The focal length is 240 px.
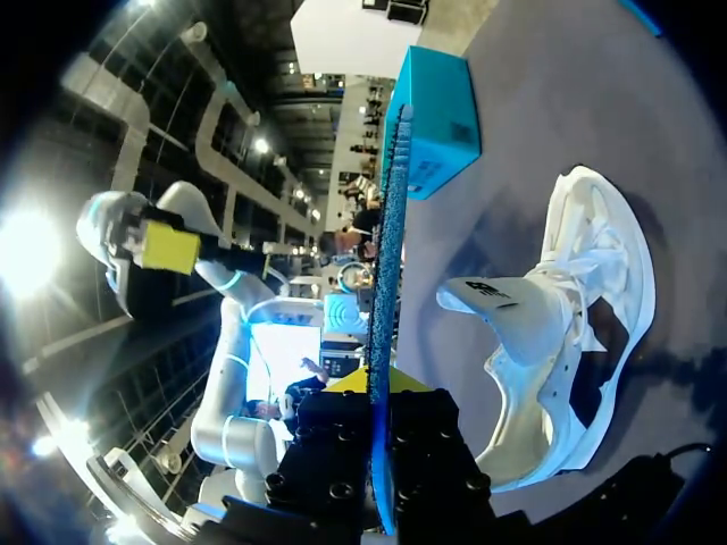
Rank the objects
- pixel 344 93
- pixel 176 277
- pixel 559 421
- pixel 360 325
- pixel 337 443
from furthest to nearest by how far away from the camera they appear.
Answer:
pixel 344 93, pixel 176 277, pixel 360 325, pixel 559 421, pixel 337 443

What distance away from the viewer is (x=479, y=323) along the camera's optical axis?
1.266 feet

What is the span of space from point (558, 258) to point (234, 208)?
7.61 meters

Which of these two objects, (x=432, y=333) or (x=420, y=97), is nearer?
(x=420, y=97)

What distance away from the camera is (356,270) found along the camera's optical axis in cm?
337.6

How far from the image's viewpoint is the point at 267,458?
0.34 metres

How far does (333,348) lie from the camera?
438.0 centimetres

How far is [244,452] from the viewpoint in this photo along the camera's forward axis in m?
0.32

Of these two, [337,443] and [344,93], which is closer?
[337,443]

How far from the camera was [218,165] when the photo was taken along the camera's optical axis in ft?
15.99

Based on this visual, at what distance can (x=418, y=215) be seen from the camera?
78.0 centimetres

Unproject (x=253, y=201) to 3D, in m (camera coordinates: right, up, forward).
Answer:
(-3.988, 2.473, 6.596)

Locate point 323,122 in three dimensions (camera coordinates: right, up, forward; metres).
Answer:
(-1.909, 5.364, 6.738)

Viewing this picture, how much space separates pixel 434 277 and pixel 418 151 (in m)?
0.33

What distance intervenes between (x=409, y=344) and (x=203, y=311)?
6572 millimetres

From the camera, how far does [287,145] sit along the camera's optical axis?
7.42m

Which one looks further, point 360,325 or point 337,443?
point 360,325

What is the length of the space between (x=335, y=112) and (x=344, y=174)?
227.5cm

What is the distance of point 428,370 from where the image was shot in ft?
1.99

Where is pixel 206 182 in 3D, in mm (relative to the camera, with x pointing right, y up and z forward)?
(-4420, 2479, 4569)

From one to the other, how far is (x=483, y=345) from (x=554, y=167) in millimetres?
295

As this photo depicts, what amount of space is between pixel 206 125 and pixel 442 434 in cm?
696.9

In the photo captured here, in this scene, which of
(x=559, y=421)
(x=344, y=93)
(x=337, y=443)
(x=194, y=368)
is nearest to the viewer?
(x=337, y=443)
